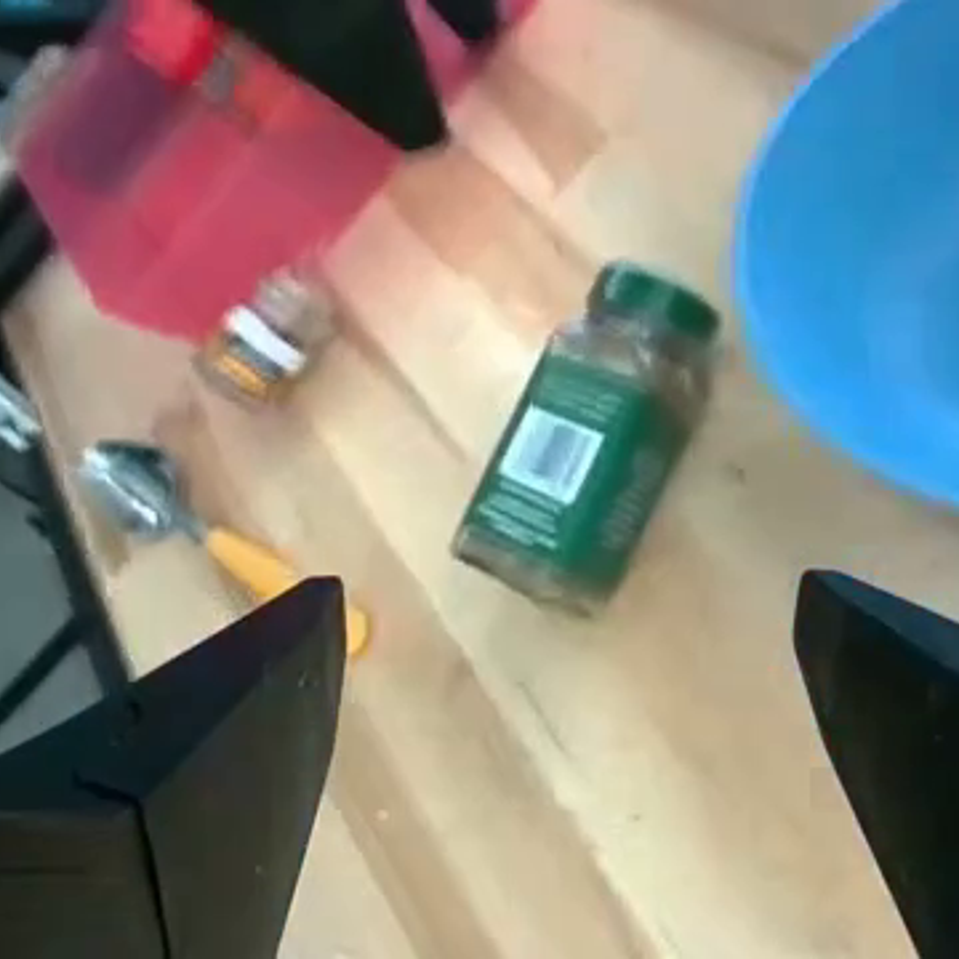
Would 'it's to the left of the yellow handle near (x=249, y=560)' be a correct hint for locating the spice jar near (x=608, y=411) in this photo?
No
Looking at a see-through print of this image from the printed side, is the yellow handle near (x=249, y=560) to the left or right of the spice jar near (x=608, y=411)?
Left
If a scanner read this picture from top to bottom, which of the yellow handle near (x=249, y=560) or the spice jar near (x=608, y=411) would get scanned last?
The yellow handle
